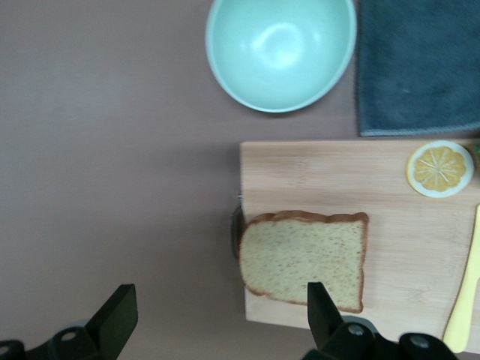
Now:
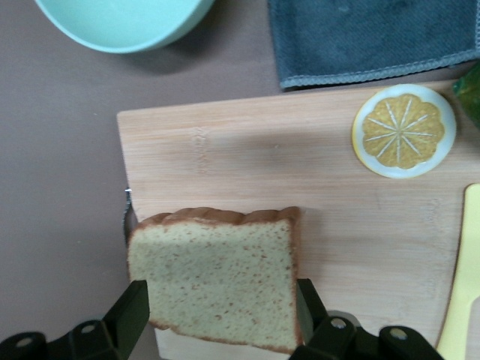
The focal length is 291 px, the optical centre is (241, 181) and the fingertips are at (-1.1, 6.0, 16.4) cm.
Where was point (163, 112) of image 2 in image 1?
[277, 144]
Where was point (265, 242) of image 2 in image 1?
[345, 235]
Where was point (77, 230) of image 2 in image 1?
[190, 222]
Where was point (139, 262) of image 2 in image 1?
[249, 247]
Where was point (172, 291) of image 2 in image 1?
[272, 267]
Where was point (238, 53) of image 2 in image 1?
[328, 110]
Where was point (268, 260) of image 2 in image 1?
[345, 247]
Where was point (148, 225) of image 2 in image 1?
[261, 221]
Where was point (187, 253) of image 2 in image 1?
[287, 241]
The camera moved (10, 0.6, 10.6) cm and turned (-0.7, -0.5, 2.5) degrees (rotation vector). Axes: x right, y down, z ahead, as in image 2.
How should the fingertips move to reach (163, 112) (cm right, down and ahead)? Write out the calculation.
In image 1: (277, 144)
Lens distortion: small
With the camera's turn undone = (277, 144) rotated by (0.7, 0.5, -2.5) degrees = (278, 139)
Shift in x = 278 − 163 = 115 px
Pixels from centre = 278 − 241 = 37 px
Depth = (focal length × move right − pixels from centre × move ahead) ÷ shift = (291 × 10 − 37 × 10.6) ÷ 115 = (2910 − 392.2) ÷ 115 = 2517.8 ÷ 115 = 21.9 cm
Right of the camera = (x − centre x) × depth ÷ focal length = (163 − 241) × 21.9 ÷ 291 = -5.9 cm
Down from the camera = (y − centre y) × depth ÷ focal length = (112 − 181) × 21.9 ÷ 291 = -5.2 cm
Offset = (right, down, depth) − fingertips = (-5.9, -5.2, 21.9) − (-1.1, 6.0, 16.4) = (-4.8, -11.2, 5.5) cm
Between the fingers? no
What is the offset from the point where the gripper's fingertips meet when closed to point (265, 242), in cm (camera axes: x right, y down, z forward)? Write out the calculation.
In image 1: (345, 235)
Lens distortion: small
With the camera's turn undone = (345, 235) rotated by (0.7, 0.5, -2.5) degrees = (350, 227)
Shift in x = 350 − 265 = 85 px
Pixels from centre = 350 − 241 = 109 px
Depth = (focal length × move right − pixels from centre × move ahead) ÷ shift = (291 × 10 − 109 × 10.6) ÷ 85 = (2910 − 1155.4) ÷ 85 = 1754.6 ÷ 85 = 20.6 cm
Right of the camera = (x − centre x) × depth ÷ focal length = (265 − 241) × 20.6 ÷ 291 = 1.7 cm
Down from the camera = (y − centre y) × depth ÷ focal length = (242 − 181) × 20.6 ÷ 291 = 4.3 cm
Offset = (right, down, depth) − fingertips = (1.7, 4.3, 20.6) − (-1.1, 6.0, 16.4) = (2.8, -1.7, 4.2) cm
Between the fingers? no
